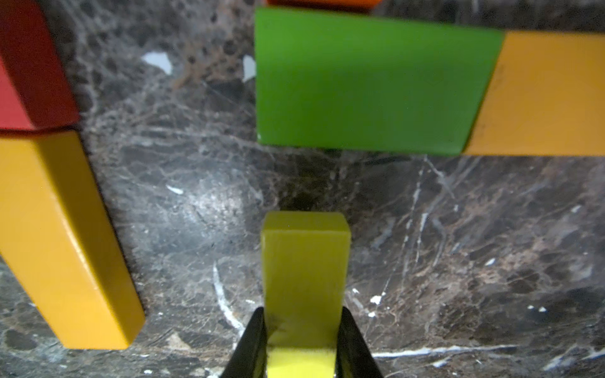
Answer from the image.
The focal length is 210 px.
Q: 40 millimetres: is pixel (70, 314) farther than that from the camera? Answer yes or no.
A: yes
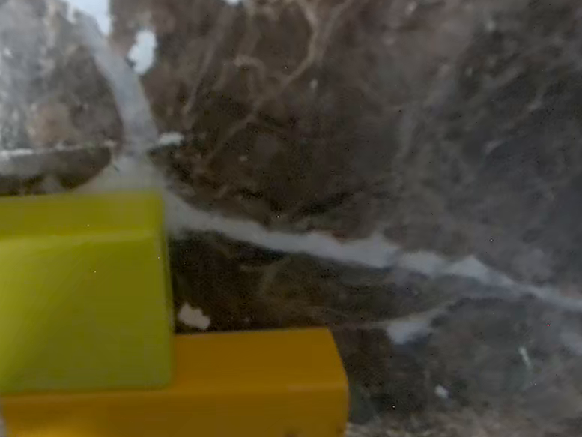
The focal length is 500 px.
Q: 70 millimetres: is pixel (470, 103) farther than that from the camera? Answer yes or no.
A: yes
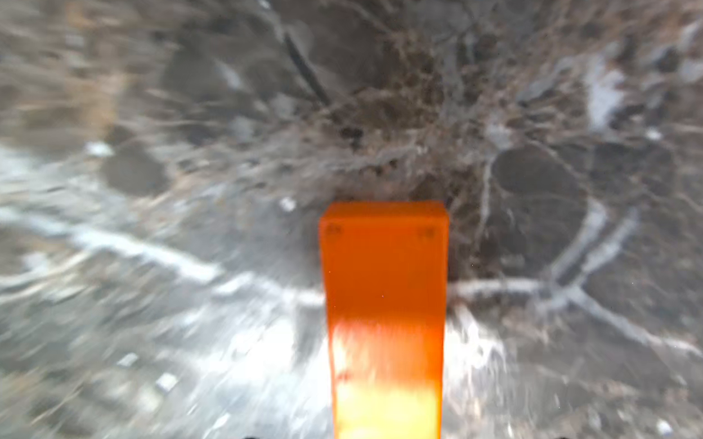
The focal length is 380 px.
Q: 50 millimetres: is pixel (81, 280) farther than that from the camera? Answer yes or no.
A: yes
